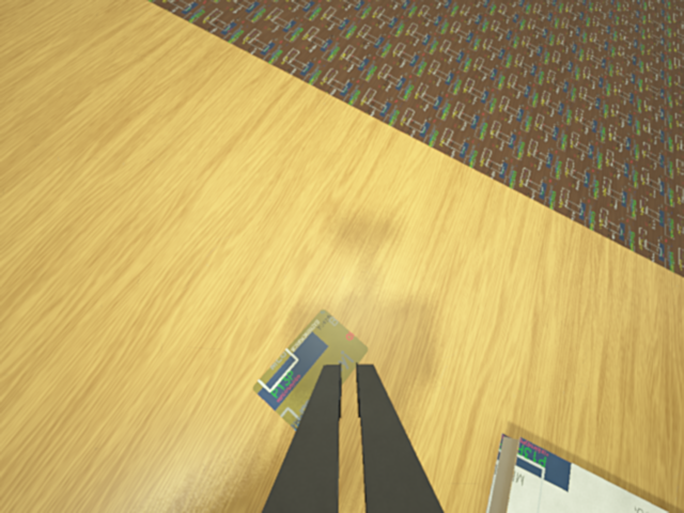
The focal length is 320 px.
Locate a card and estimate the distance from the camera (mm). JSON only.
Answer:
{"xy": [306, 364], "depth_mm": 264}

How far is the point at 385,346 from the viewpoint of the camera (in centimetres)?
28.3

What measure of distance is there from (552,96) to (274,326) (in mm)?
1896

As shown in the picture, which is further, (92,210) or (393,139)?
(393,139)

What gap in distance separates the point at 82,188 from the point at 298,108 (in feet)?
0.740

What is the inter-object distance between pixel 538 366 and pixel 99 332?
1.237 feet

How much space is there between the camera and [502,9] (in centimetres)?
179.3

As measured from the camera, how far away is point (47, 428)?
8.58 inches

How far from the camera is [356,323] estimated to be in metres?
0.286

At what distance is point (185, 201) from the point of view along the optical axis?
0.298m

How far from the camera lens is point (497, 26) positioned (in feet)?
5.638

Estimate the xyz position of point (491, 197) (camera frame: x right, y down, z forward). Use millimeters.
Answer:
(172, -69, 371)

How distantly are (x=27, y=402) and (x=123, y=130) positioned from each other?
24.1 centimetres

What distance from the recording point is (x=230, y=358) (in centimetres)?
25.6

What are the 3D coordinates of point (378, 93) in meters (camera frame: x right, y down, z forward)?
(0.155, -0.687, 1.354)

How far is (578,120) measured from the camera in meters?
1.546

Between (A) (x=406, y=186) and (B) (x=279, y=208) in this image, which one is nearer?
(B) (x=279, y=208)

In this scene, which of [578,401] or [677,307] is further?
[677,307]
